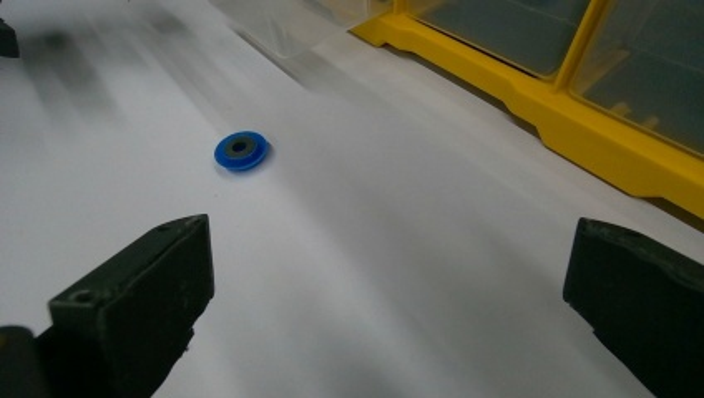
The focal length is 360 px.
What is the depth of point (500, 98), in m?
0.206
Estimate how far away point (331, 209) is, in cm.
17.9
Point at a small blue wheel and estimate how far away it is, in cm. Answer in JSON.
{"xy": [243, 148], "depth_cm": 20.6}
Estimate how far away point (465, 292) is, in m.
0.148
